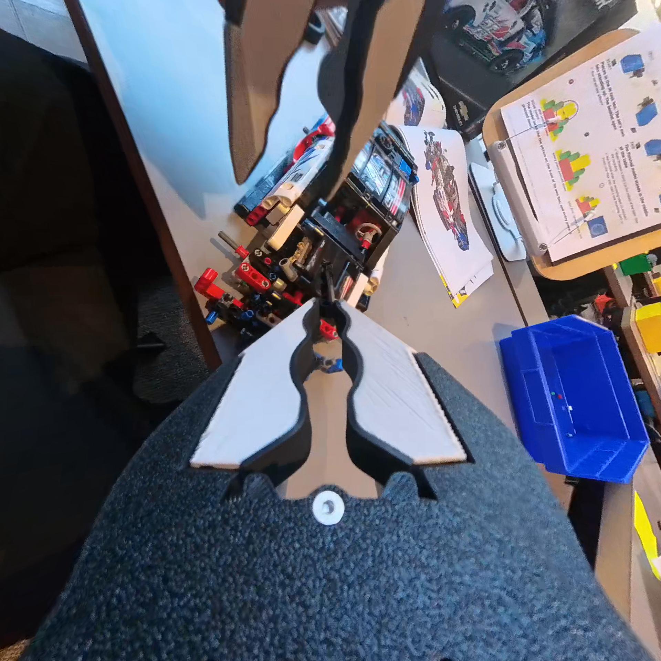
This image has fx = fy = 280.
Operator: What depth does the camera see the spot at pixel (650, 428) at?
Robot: 1.441 m
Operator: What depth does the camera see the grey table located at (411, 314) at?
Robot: 0.328 m
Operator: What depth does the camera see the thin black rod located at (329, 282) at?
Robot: 0.155 m
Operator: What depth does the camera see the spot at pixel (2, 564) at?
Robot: 0.169 m
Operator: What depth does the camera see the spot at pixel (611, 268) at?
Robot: 1.315 m
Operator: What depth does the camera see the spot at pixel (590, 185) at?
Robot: 0.468 m
